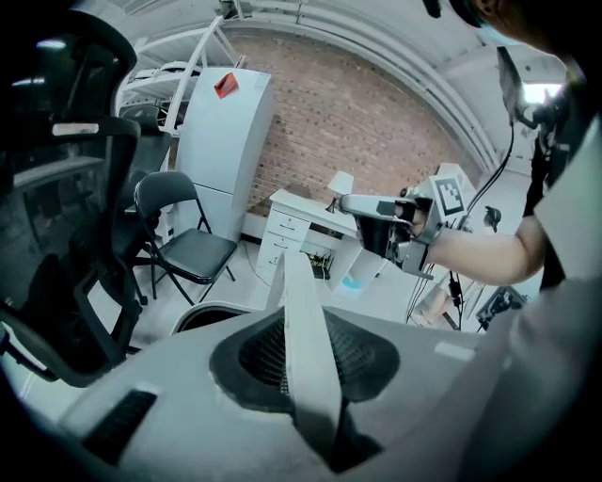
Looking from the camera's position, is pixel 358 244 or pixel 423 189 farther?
pixel 358 244

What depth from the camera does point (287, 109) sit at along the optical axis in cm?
113.5

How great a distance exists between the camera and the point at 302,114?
116.4 centimetres

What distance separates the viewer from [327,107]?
1.13 m

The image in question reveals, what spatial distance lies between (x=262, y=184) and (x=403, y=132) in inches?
68.88

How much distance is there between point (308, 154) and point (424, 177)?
5.094 feet

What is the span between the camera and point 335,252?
169.9cm

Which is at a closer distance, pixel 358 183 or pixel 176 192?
pixel 176 192

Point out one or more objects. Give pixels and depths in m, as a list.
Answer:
- red brick wall (357, 122): 1.194 m

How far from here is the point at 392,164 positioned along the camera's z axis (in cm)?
138.3

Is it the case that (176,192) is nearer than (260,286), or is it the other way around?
(176,192)

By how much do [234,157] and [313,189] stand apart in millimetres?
919

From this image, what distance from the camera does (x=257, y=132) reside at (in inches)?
35.22

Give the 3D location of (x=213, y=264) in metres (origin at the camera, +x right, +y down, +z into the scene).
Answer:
(-0.469, 0.144, 0.685)

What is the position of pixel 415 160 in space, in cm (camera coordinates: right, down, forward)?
(142.7, -95.6, 134.3)

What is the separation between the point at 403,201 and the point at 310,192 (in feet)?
4.75

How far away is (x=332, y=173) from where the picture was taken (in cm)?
144.8

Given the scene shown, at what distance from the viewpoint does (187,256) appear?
65.1 centimetres
